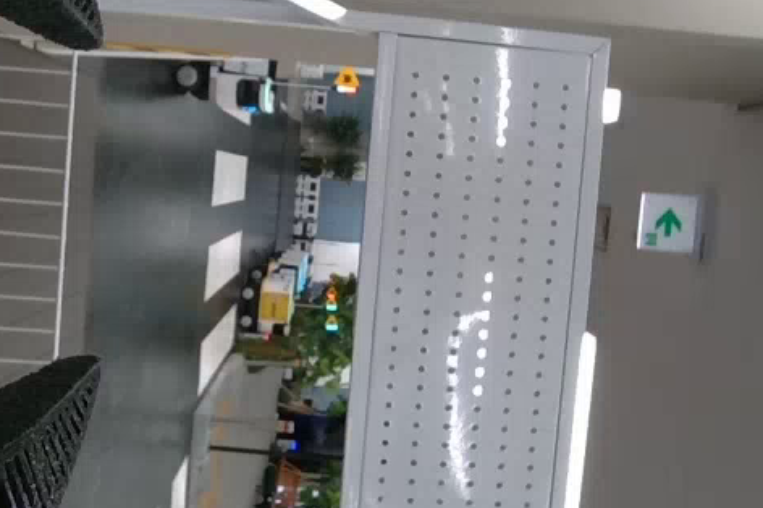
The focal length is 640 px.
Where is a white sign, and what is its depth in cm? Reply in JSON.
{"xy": [670, 215], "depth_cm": 248.9}
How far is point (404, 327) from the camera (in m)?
0.526
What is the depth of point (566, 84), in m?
0.527
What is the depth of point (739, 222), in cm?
229.7
